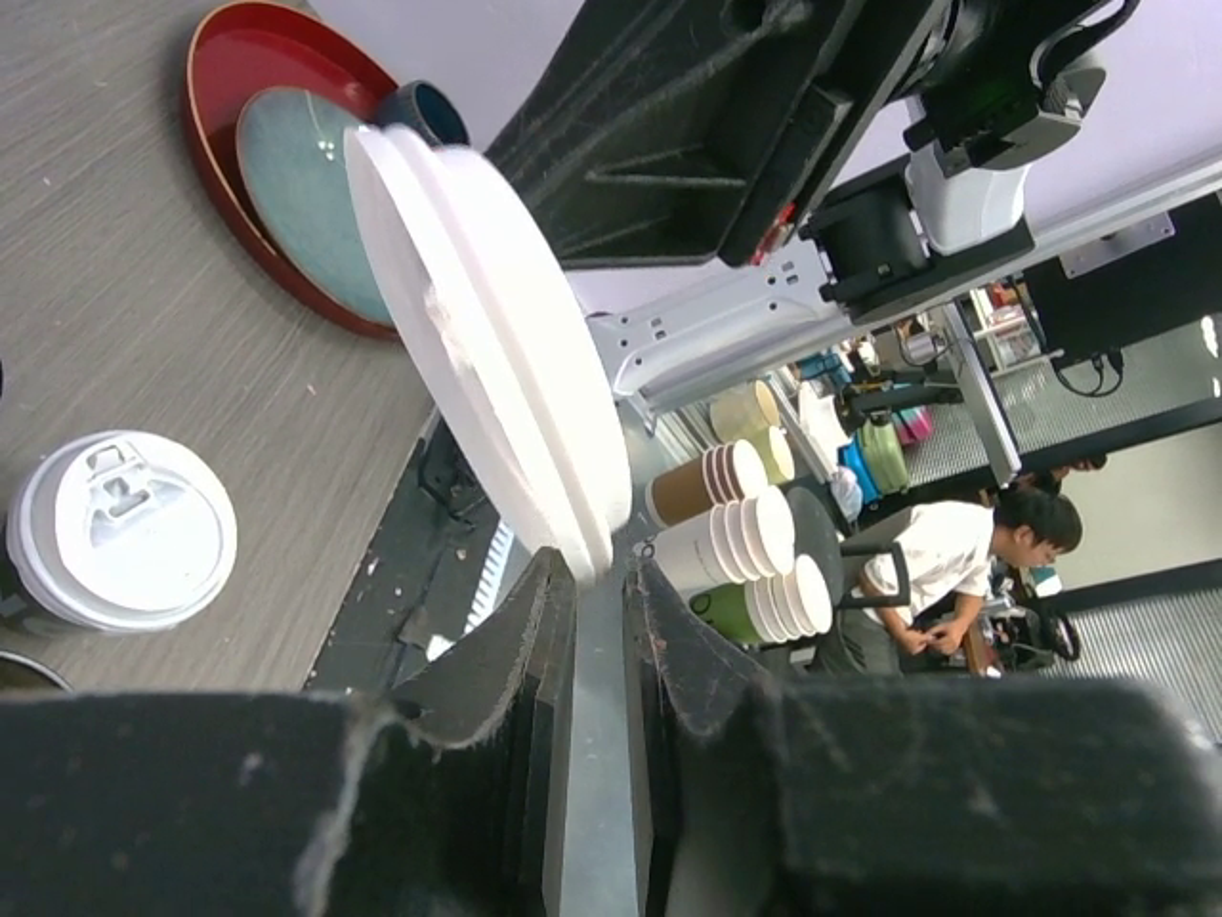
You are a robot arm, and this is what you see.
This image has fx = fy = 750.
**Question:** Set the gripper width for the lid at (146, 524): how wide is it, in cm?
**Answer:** about 7.3 cm

